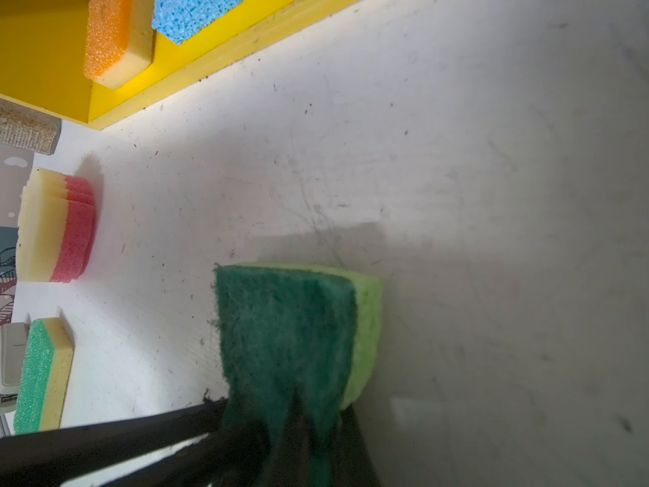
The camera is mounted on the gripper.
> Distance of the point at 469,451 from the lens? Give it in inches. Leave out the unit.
3.0
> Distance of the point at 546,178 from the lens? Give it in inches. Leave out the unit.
2.7
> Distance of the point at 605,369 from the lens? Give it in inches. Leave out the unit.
2.4
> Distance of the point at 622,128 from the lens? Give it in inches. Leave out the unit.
2.5
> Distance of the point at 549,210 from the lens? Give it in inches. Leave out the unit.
2.7
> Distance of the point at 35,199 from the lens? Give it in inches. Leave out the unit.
9.5
